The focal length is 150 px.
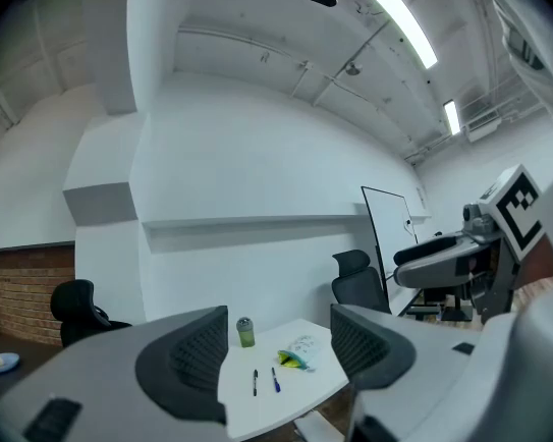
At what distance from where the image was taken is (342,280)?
3.018 feet

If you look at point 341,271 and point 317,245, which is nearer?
point 341,271

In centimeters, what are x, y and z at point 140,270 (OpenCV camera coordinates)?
(-65.1, 22.5, 57.1)

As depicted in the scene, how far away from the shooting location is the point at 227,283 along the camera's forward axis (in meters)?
0.894

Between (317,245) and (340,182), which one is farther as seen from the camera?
(340,182)

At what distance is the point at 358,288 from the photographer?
0.914 metres

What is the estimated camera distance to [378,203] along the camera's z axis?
1.412 m

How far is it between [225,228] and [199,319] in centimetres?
98.1

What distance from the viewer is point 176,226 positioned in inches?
33.04

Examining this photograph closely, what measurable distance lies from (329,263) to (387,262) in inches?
21.88

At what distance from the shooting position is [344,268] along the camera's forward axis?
0.943 meters

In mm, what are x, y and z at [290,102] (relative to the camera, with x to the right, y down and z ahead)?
(161, -1407, 1578)

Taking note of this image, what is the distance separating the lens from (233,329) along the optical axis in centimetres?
81.2

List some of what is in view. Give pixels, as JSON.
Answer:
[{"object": "black pen", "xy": [255, 382]}]

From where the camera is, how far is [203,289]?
2.695 ft

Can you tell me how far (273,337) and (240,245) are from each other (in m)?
0.600

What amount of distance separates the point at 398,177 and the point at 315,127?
218.6 cm

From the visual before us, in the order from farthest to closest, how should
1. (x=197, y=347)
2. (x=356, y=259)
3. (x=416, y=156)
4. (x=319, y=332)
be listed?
(x=416, y=156), (x=356, y=259), (x=319, y=332), (x=197, y=347)
